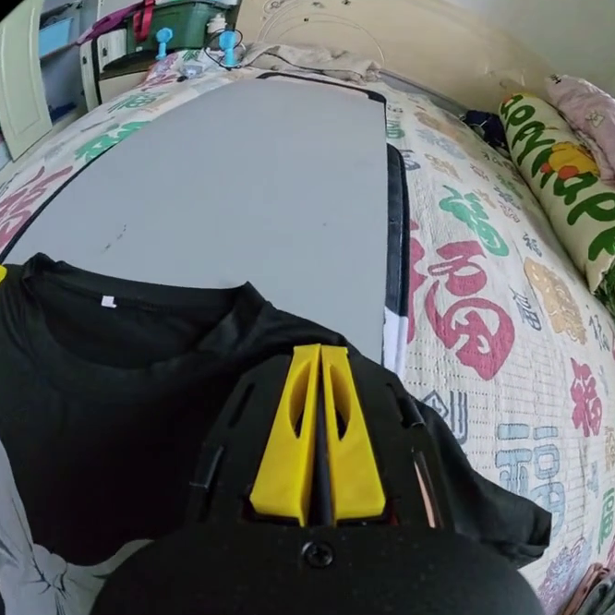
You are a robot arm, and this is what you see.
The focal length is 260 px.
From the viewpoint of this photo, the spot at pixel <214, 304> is 9.1 inches away.
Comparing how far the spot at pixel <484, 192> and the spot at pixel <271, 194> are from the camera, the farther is the spot at pixel <484, 192>.
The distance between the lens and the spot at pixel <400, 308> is 10.4 inches.
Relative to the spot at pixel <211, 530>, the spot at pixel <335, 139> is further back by 17.0 inches.
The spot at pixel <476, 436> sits 8.2 inches from the camera.
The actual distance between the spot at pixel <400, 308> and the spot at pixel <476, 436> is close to 6.2 inches.
